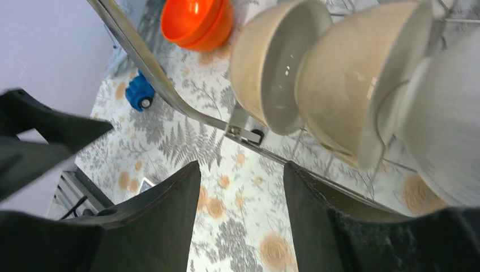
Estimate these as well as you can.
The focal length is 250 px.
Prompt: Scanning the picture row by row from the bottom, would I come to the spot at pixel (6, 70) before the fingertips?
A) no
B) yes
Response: A

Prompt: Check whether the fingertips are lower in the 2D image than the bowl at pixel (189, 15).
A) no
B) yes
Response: B

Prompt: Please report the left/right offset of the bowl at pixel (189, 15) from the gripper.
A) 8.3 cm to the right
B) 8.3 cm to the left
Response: B

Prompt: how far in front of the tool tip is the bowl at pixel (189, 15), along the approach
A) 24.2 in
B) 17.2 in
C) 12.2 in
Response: C

